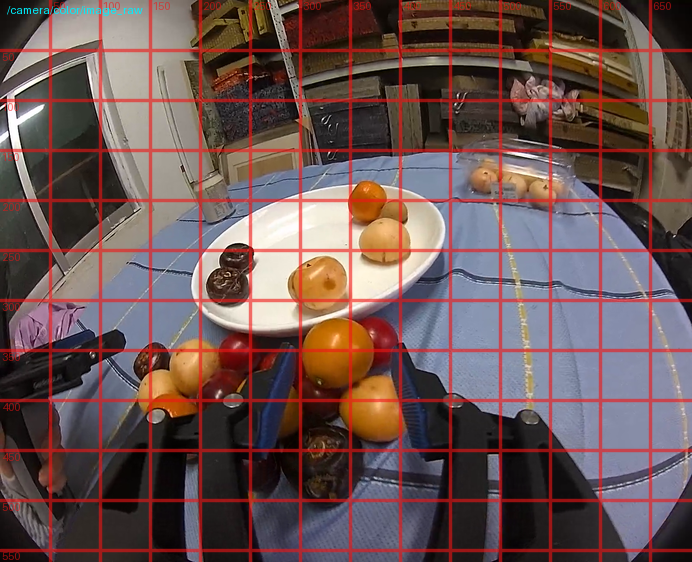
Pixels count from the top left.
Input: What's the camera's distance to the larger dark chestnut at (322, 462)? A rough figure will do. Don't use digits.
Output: one hundred eight millimetres
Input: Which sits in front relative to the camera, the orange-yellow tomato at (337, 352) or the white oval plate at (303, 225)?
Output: the orange-yellow tomato
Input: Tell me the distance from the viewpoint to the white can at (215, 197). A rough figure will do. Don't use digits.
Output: four hundred thirty-seven millimetres
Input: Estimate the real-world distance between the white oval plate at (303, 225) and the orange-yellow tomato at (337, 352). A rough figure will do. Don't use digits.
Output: two hundred forty-five millimetres
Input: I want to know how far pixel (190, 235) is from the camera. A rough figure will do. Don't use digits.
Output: four hundred forty-nine millimetres
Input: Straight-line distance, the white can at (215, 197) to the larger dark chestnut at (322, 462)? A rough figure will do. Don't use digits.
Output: four hundred seventy-one millimetres
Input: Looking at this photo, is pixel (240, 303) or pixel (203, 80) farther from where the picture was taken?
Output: pixel (203, 80)
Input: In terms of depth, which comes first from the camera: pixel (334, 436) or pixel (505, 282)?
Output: pixel (334, 436)
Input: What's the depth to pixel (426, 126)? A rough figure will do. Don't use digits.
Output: one thousand one hundred thirty-eight millimetres
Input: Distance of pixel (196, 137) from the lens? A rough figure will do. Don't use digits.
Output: one thousand two hundred seventy millimetres
